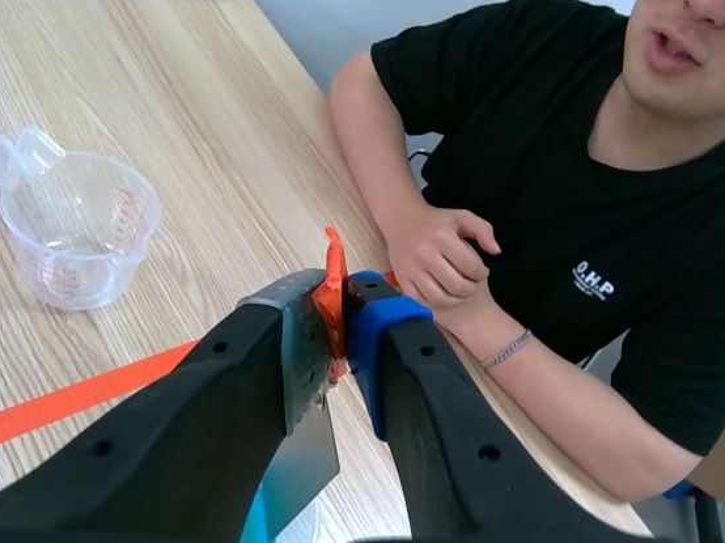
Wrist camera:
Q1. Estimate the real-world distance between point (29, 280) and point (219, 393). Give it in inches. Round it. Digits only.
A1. 14

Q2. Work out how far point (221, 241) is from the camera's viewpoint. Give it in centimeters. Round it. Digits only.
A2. 49

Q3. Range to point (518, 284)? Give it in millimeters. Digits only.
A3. 635

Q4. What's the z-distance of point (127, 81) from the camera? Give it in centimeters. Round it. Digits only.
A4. 55

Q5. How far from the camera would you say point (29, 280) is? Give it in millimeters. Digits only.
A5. 359

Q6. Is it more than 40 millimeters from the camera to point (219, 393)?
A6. Yes

